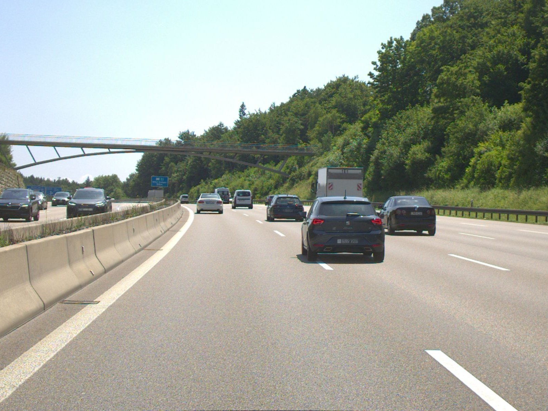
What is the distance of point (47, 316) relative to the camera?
13.8 m

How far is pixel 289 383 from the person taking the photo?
9478 mm

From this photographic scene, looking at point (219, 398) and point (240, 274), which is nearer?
point (219, 398)

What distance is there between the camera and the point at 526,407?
8.38 meters

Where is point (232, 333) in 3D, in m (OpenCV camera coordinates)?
(-0.45, 1.37, 12.64)

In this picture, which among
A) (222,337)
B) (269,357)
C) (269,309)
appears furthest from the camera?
(269,309)

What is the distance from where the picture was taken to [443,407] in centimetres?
842

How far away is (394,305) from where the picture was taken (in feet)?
52.6

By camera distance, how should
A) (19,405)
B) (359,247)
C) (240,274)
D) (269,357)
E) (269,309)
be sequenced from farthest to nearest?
(359,247)
(240,274)
(269,309)
(269,357)
(19,405)

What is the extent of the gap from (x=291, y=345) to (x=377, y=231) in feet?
41.6

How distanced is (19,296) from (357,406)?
229 inches

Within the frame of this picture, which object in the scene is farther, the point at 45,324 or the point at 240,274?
the point at 240,274

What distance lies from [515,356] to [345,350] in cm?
160

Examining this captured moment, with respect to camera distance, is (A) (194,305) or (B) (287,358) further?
(A) (194,305)

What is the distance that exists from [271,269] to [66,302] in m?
8.09

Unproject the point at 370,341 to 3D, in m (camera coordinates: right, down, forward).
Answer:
(0.99, 1.38, 12.06)

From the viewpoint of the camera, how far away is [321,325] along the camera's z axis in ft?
44.0

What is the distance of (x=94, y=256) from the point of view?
65.4 feet

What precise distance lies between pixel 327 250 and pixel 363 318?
32.0 feet

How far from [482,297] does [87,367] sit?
28.2ft

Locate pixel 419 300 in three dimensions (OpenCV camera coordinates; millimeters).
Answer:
(2073, 1350, 16770)

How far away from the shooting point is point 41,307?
1381 centimetres

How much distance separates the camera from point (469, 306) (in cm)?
1604
